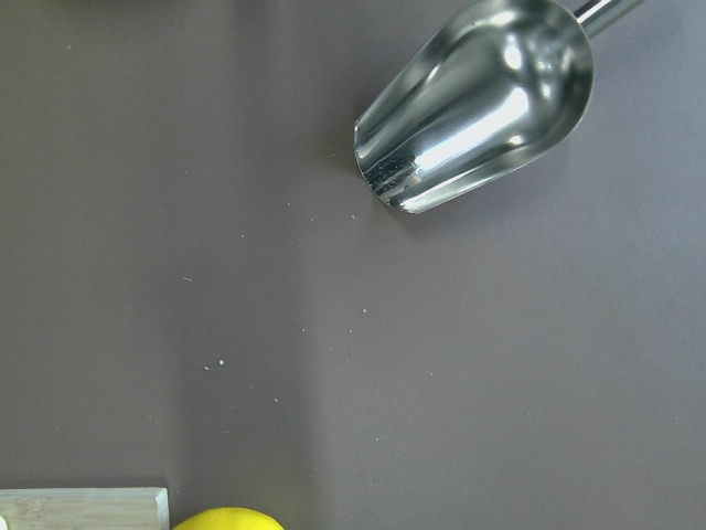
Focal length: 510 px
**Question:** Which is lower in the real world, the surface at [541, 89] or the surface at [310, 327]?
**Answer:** the surface at [310, 327]

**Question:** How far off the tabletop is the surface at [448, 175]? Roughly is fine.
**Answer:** 2 centimeters

